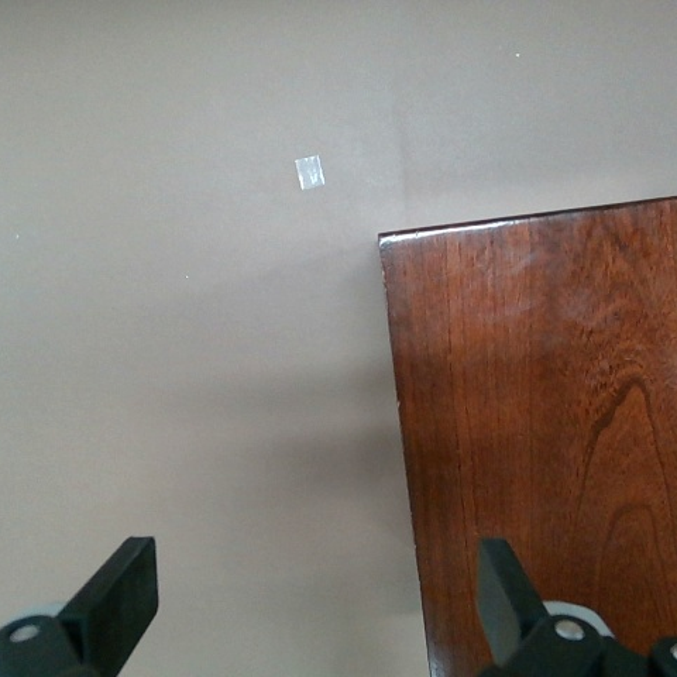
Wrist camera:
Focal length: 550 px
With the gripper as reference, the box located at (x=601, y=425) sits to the right.
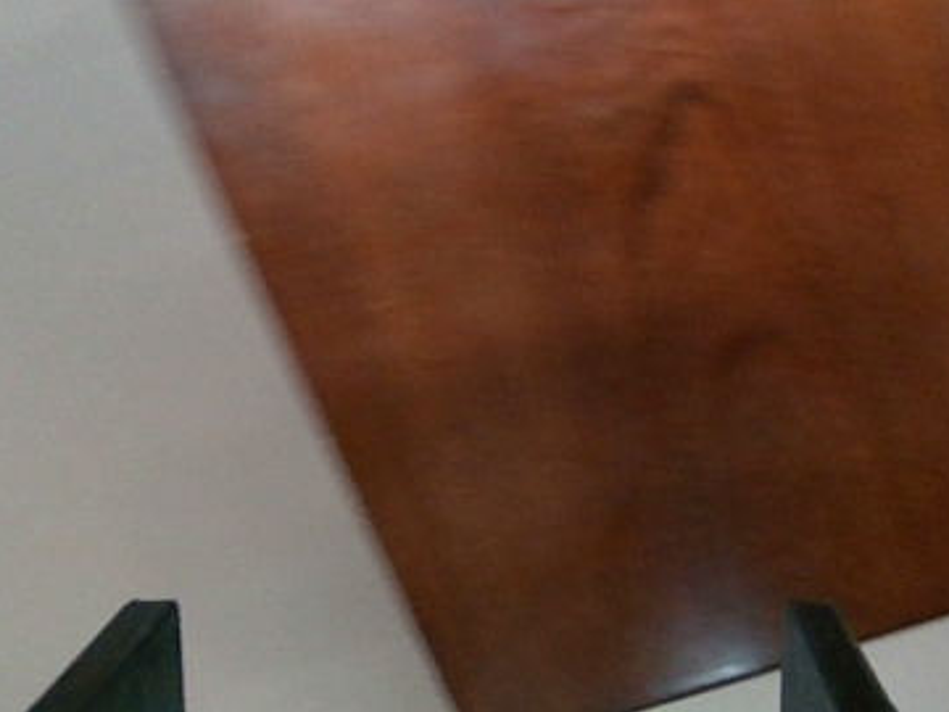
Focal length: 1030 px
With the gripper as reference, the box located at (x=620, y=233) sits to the right.
